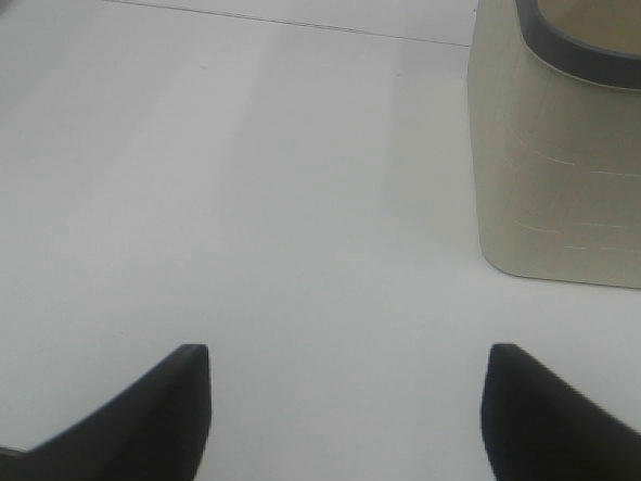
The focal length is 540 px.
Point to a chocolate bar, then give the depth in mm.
I don't see a chocolate bar.

Is a beige bin visible? (Y/N)
Y

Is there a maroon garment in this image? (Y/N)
N

